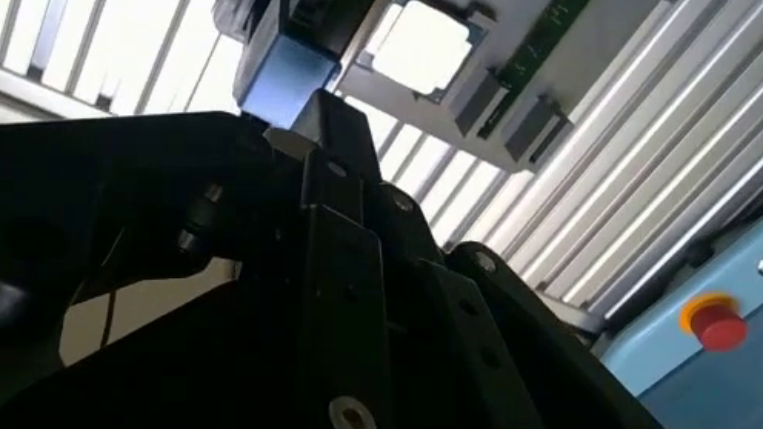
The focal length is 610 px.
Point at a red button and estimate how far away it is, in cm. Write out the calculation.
Position in the image: (717, 325)
Opposite edges: (700, 309), (738, 347)
Size in pixels = √((738 - 700)² + (347 - 309)²) = 54 px
True size ≈ 3.3 cm
Depth = focal length · true size / size in pixels = 610 · 3.3 / 54 = 37.3 cm
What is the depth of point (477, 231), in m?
0.401
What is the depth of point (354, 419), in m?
0.066
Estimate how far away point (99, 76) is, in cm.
33.9
